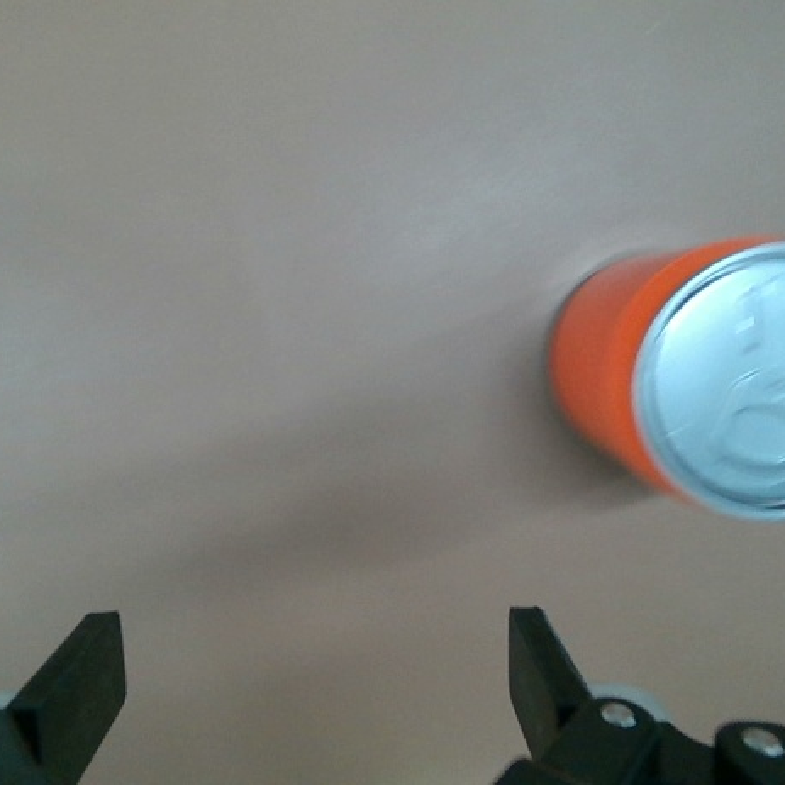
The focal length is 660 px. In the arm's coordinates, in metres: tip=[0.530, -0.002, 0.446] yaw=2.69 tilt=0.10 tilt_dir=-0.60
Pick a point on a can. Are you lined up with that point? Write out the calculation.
Can: at (731, 365)
Spot straight below the gripper: (391, 395)
Offset right in the image ≈ 0.210 m
Offset up in the image ≈ 0.043 m
Image right, in the arm's axes = (cos(yaw), sin(yaw)) = (cos(2.69), sin(2.69)) = (-0.900, 0.436)
Image up, in the arm's axes = (-sin(yaw), cos(yaw)) = (-0.436, -0.900)
Move = offset right × image right + offset up × image up = 0.210 × (-0.900, 0.436) + 0.043 × (-0.436, -0.900) = (-0.208, 0.053) m
Goal = tip + move = (0.530, -0.002) + (-0.208, 0.053) = (0.322, 0.051) m
Distance to move = √((-0.208)² + 0.053²) = 0.215 m
Lined up (within 0.02 m)? 0.215 ≥ 0.02, so no
